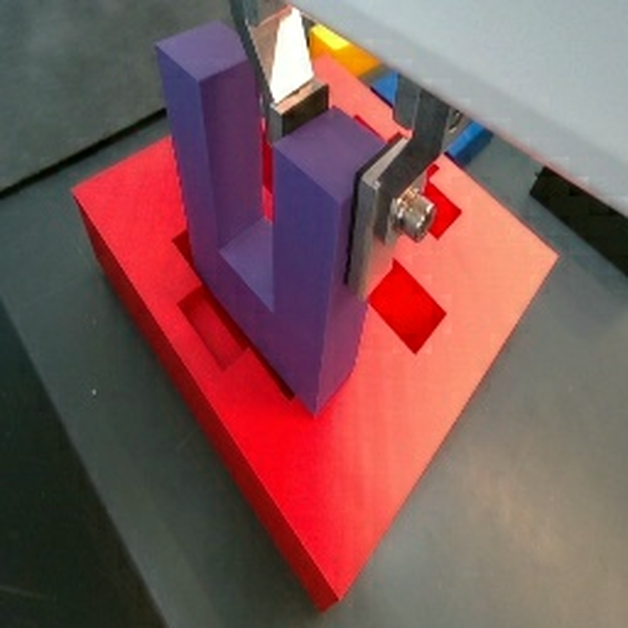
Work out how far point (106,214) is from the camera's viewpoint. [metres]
0.229 metres
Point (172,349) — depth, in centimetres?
19.9 centimetres
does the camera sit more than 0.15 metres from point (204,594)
yep
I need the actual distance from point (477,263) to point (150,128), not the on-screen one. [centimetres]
29.3 centimetres
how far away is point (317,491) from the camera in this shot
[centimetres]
17.4 centimetres
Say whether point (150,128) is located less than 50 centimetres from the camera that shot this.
yep
